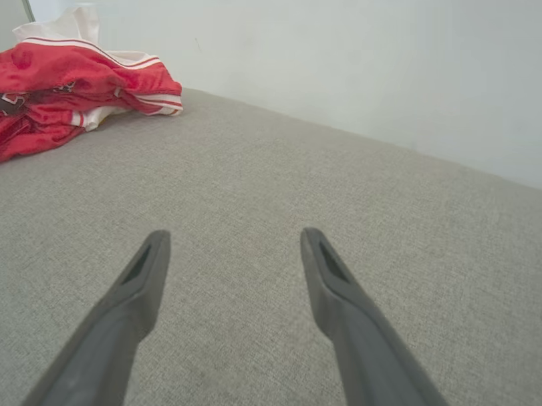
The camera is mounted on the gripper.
Tell me the distance between the camera and the surface at (69, 251). Roughly is fine. Roughly 233mm
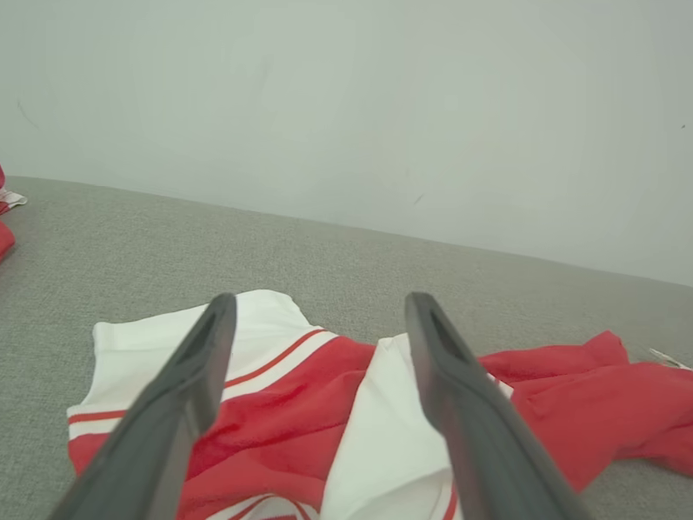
Tell me the distance between the camera and the surface at (174, 316). Roughly is fine. Roughly 264mm
